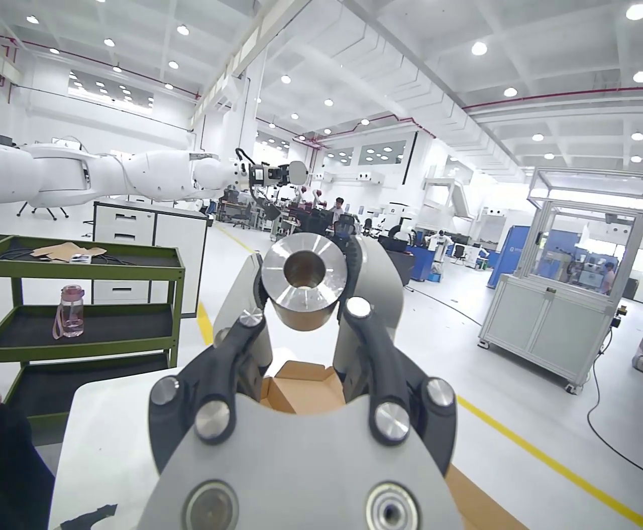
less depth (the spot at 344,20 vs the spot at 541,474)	The spot at 541,474.
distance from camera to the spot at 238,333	0.08 m.
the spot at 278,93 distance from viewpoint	5.82 m.
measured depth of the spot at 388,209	4.10 m.
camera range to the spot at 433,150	5.84 m.
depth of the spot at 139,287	1.85 m.
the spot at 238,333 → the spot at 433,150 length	7.02 m.
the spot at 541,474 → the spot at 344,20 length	4.66 m.
